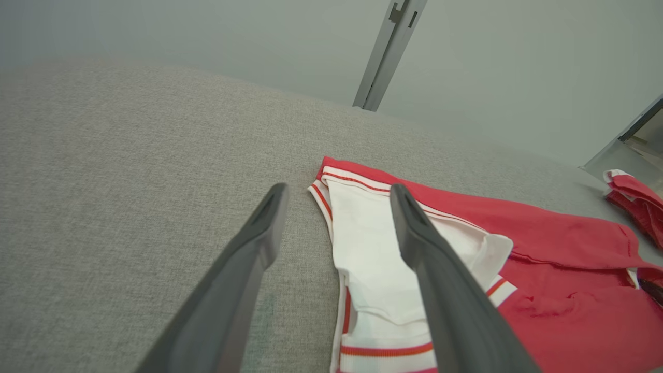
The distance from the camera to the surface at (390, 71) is 659mm.
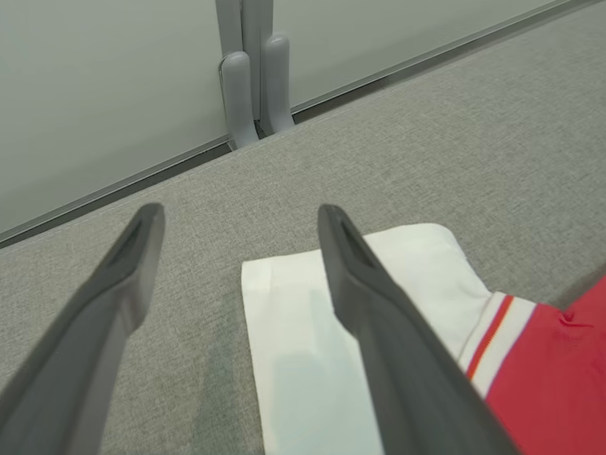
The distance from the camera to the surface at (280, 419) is 183mm.
